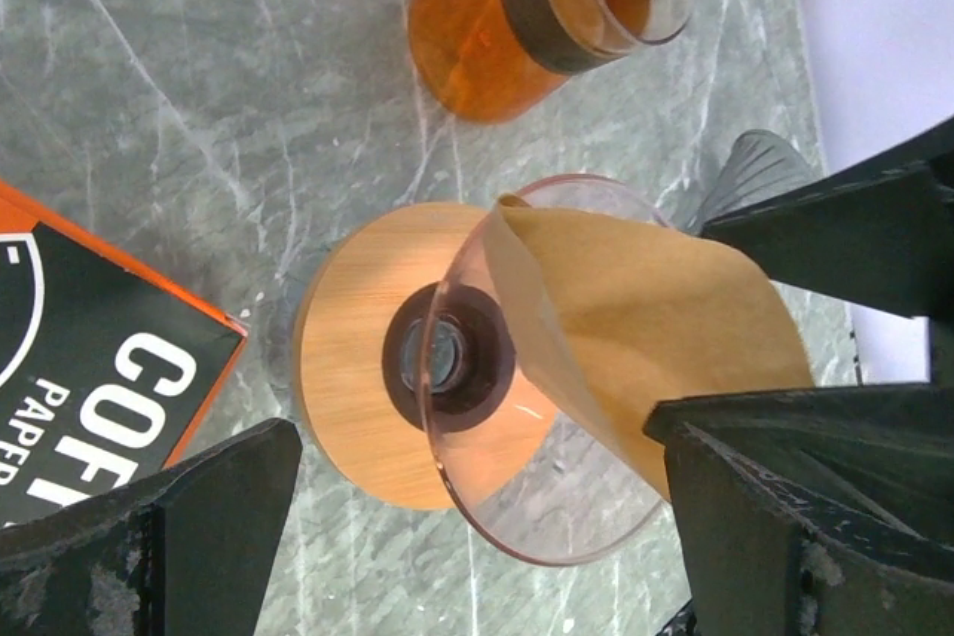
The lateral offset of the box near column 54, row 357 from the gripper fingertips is 149 millimetres to the left.
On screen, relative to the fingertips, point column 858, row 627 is lower.
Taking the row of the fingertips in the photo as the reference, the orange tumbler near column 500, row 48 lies above it.
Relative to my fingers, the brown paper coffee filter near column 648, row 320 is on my right.
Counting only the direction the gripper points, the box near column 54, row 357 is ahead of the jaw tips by 55 millimetres.
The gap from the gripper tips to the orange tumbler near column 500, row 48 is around 225 millimetres.
